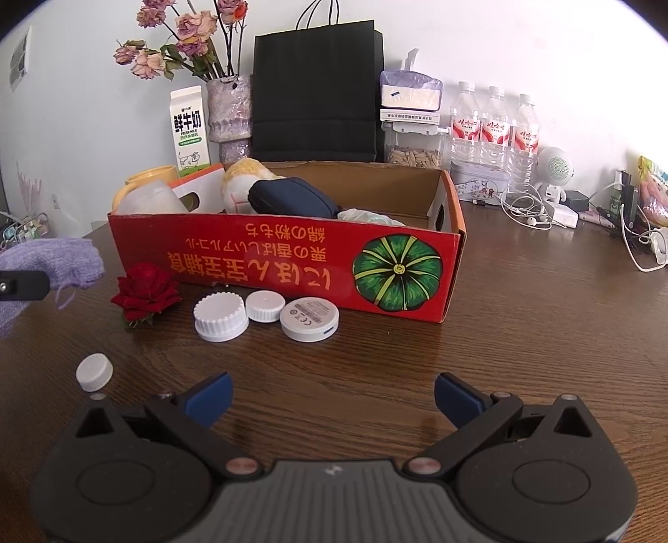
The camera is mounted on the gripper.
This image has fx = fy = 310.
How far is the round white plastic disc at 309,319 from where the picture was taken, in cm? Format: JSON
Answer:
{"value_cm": 20.8}
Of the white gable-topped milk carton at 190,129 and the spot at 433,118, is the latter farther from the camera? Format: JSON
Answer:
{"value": false}
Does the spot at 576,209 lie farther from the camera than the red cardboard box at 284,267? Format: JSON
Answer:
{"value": true}
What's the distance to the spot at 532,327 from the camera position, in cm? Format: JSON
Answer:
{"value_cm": 21.2}
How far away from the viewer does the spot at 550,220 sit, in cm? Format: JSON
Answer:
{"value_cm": 42.2}
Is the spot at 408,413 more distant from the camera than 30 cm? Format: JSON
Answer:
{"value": false}
